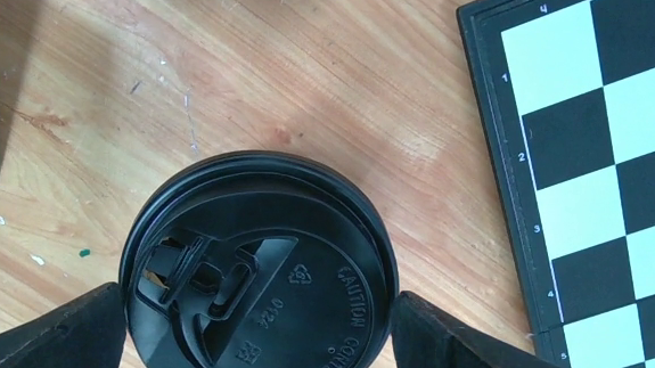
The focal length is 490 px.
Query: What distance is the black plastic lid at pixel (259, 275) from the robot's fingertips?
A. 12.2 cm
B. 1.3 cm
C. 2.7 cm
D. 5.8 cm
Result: B
